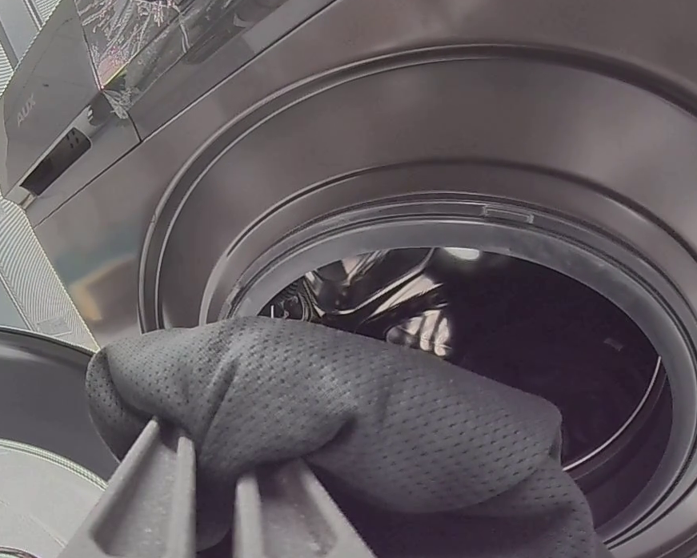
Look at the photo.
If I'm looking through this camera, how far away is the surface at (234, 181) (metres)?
Estimated at 0.221 m.
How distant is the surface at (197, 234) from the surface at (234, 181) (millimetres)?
Just about 53 mm.
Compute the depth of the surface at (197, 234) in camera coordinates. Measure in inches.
9.9 in.
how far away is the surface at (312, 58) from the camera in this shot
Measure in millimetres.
Maybe 166 mm.
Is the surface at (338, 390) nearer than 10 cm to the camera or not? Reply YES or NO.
YES
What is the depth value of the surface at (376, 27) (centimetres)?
Estimated at 15.2 cm.
